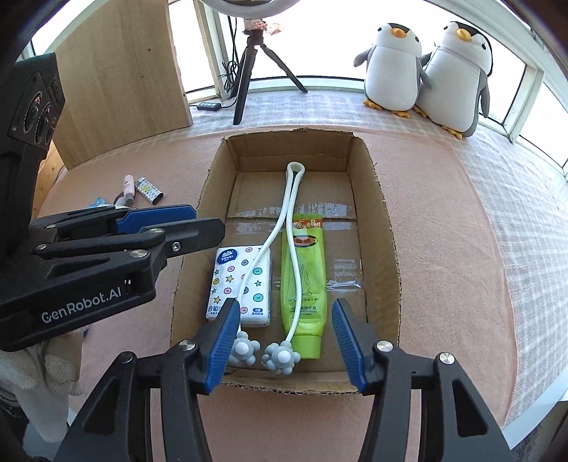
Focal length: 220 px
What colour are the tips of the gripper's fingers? Blue
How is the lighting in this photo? It is bright, with the windows in the background washed out to white.
quick q: the star-patterned tissue pack @ (227, 277) farther from cam than the white looped massager @ (288, 227)? Return a boolean. false
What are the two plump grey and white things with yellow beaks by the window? Penguin plush toys
how far is the green tube @ (307, 281) from the star-patterned tissue pack @ (227, 277) in real life
Report lengths in centimeters. Round it. Don't use digits. seven centimetres
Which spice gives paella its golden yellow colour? Saffron
